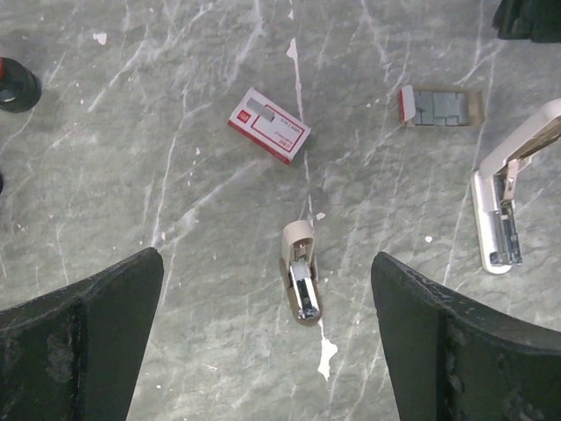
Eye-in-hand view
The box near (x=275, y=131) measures 3.9 centimeters across.
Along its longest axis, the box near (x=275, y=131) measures 6.8 centimeters.
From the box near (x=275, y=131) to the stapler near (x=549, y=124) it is 21.8 centimeters.
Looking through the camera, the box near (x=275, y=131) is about 34.5 centimeters away.
